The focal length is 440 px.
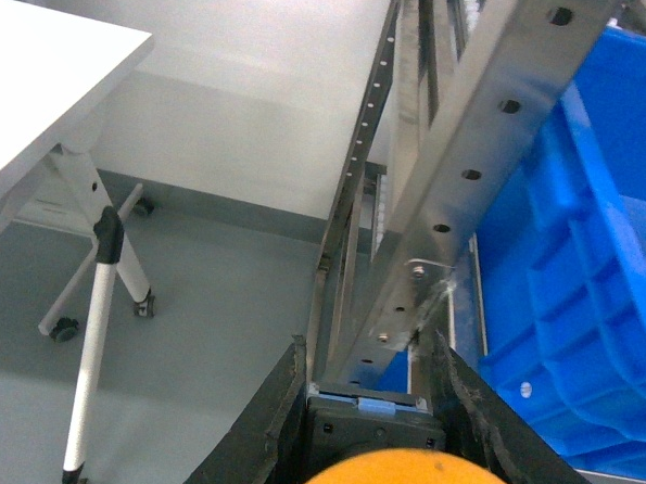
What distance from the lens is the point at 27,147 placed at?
470 millimetres

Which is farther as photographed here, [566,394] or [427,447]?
[566,394]

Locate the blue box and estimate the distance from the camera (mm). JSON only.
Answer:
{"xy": [581, 314], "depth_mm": 236}

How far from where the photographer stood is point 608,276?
217 millimetres

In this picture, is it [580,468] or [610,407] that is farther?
[580,468]

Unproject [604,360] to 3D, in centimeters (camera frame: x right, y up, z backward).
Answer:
(14.1, -6.0, -21.6)

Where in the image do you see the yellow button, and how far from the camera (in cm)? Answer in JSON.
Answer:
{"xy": [402, 482], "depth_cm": 6.0}

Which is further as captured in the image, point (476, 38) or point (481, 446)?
point (476, 38)

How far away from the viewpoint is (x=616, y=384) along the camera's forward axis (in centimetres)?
20.9

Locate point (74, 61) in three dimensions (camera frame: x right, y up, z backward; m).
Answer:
(-0.336, 0.244, -0.606)

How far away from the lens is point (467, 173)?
0.948ft

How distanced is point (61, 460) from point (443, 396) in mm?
1048

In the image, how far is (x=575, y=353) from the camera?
0.778 ft

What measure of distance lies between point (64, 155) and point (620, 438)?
0.715 meters

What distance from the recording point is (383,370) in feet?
1.532

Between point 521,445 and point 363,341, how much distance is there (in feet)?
1.259

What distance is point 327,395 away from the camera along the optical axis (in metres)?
0.090

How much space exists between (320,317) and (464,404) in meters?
1.102

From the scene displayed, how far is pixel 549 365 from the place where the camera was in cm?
25.1
